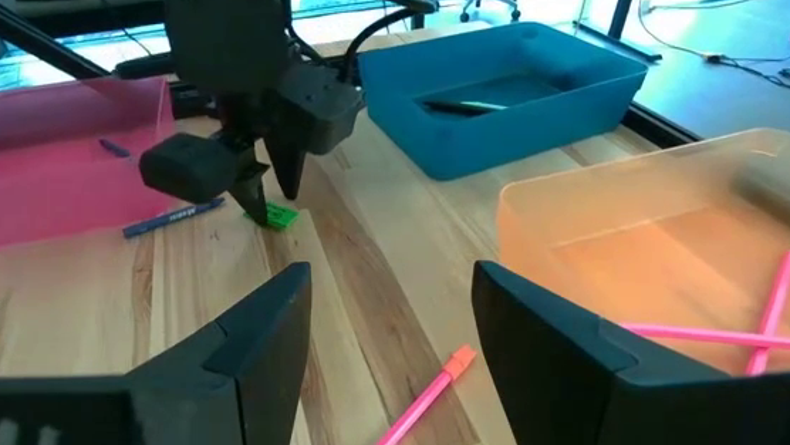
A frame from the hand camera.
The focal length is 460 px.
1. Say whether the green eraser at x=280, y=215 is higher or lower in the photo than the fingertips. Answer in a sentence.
The green eraser at x=280, y=215 is higher in the photo.
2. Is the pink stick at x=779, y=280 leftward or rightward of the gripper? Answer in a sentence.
Measured against the claw, the pink stick at x=779, y=280 lies right.
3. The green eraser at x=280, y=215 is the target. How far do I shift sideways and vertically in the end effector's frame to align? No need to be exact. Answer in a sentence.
The in-plane displacement from the gripper axis to the green eraser at x=280, y=215 amounts to 0.07m left and 0.10m down.
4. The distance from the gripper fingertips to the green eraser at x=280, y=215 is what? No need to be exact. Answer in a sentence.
Right now, the green eraser at x=280, y=215 is 0.30m from the gripper tips.
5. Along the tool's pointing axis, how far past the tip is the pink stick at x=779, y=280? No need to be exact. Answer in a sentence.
Depth-wise, along the approach, the pink stick at x=779, y=280 lies in front of the fingers by 0.19m.
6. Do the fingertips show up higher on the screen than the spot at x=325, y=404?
Yes.
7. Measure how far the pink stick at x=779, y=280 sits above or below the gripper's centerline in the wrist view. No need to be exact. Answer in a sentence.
On the wrist cam picture, the pink stick at x=779, y=280 is away from where the fingers aim, vertically, by 0.11m down.
